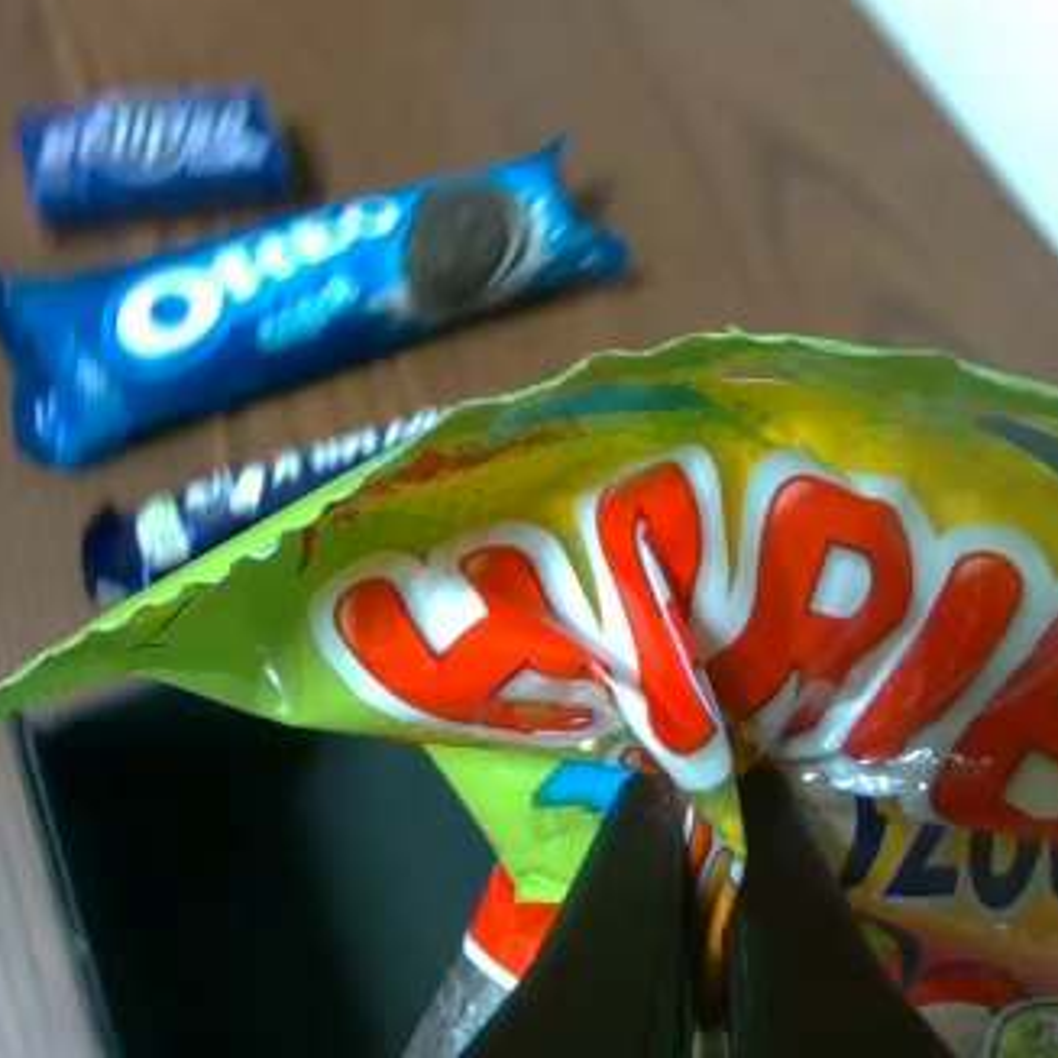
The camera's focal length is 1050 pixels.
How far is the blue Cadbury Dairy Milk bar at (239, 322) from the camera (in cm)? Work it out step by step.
Actual size ≈ 18.2 cm
Endpoints: (16, 371), (617, 239)
Size in the image = √((617 - 16)² + (371 - 239)²) = 615 px
Distance = focal length × actual size / size in the image = 1050 × 18.2 / 615 = 31.1 cm
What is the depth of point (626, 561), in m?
0.105
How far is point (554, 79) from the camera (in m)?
0.426
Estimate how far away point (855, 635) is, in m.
0.104
